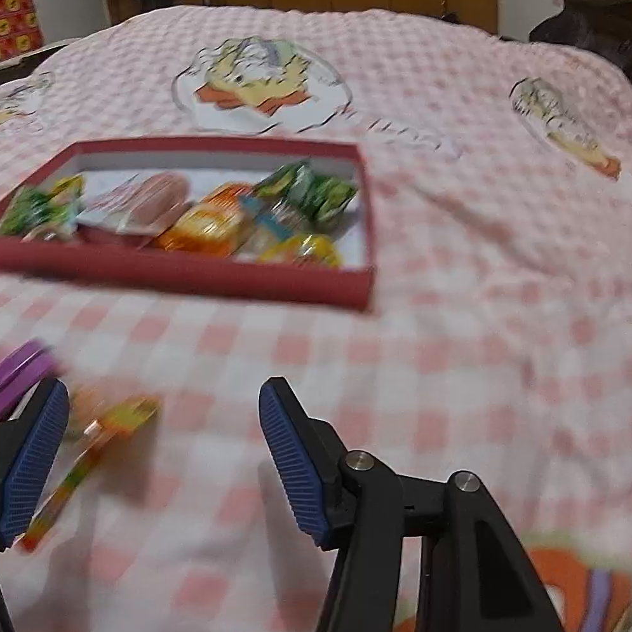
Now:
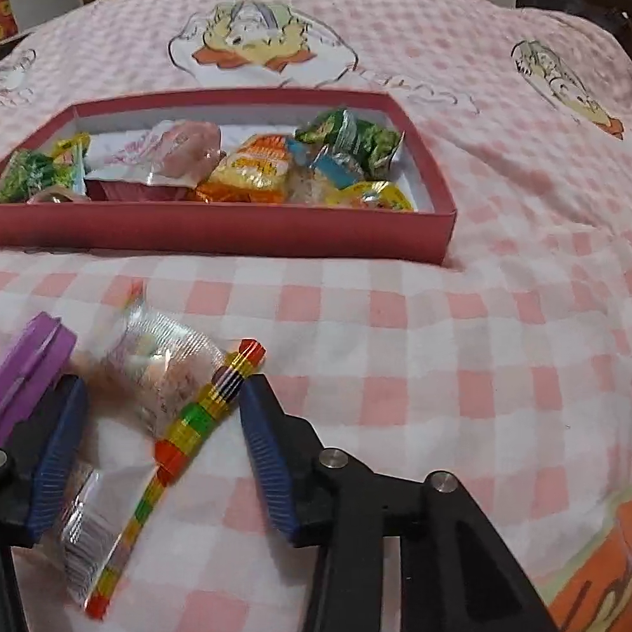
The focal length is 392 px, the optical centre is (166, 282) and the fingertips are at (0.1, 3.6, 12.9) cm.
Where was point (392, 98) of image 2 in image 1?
[359, 150]
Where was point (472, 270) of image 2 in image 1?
[385, 319]
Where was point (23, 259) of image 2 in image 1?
[18, 284]
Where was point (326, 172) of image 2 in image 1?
[270, 226]
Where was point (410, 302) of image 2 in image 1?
[313, 346]
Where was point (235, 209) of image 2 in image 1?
[184, 260]
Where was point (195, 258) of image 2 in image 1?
[149, 296]
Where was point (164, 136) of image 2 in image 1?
[143, 184]
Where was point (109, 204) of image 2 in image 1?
[86, 248]
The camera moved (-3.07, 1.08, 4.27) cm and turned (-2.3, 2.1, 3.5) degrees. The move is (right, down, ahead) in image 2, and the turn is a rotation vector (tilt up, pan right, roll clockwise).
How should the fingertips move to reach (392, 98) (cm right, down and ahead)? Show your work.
Match in image 1: (359, 150)
Lens distortion: too large to triangulate
Depth ≈ 23.4 cm
Right of the camera ≈ 17.0 cm
Down from the camera ≈ -13.8 cm
From the fingertips = (right, down, depth) − fingertips = (17.0, -13.8, 23.4) − (0.1, 3.6, 12.9) = (16.9, -17.4, 10.5) cm
Between the fingers? no
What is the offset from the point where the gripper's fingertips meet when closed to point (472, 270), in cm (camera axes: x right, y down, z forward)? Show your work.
Match in image 1: (385, 319)
Lens distortion: too large to triangulate
Depth ≈ 13.1 cm
Right of the camera ≈ 13.2 cm
Down from the camera ≈ -0.5 cm
From the fingertips = (right, down, depth) − fingertips = (13.2, -0.5, 13.1) − (0.1, 3.6, 12.9) = (13.1, -4.1, 0.2) cm
Between the fingers? no
